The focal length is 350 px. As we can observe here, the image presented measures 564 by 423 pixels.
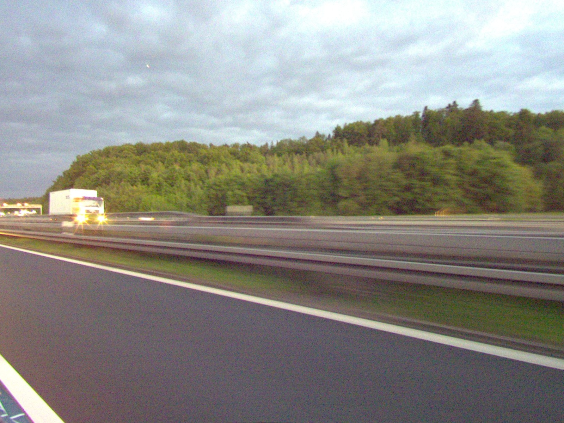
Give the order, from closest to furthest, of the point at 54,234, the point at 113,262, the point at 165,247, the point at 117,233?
the point at 165,247 → the point at 113,262 → the point at 117,233 → the point at 54,234

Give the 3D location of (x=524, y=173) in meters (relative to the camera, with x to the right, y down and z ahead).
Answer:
(54.38, -8.29, 81.31)

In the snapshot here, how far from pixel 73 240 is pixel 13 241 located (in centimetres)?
919

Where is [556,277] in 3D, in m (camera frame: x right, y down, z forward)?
(3.19, 0.75, 4.24)

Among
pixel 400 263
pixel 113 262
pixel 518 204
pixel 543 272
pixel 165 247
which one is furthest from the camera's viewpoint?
pixel 518 204

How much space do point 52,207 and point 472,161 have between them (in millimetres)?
74195

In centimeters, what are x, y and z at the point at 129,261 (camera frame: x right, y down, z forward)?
(-465, 147, 1058)

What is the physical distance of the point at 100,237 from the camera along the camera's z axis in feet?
44.2

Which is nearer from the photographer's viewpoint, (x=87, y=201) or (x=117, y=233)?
(x=117, y=233)

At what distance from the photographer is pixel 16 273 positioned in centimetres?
937

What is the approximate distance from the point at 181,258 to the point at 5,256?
8.88m

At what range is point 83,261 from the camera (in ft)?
39.1

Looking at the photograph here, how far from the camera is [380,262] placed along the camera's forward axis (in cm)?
560

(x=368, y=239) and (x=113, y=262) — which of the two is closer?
(x=368, y=239)

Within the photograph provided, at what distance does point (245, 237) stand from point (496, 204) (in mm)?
76708

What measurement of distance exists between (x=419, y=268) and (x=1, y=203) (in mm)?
28478

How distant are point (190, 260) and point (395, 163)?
72.6 metres

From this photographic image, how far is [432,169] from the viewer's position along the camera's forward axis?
7185 cm

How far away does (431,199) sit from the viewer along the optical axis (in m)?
76.2

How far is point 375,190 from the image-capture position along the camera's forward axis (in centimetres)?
7244

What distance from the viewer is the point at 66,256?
1308 cm

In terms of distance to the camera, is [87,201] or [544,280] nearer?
[544,280]

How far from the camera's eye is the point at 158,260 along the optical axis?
10.6 m
